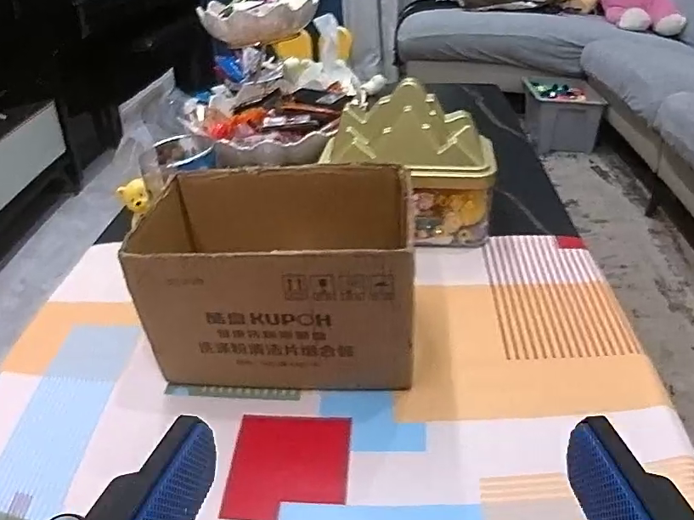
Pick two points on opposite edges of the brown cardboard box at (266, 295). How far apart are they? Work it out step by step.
Actual span ≈ 20.4 cm
Edges: (266, 168), (266, 387)
Apparent span = 387 - 168 = 219 px
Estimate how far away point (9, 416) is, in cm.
41.3
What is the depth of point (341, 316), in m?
0.397
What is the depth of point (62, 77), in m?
1.554
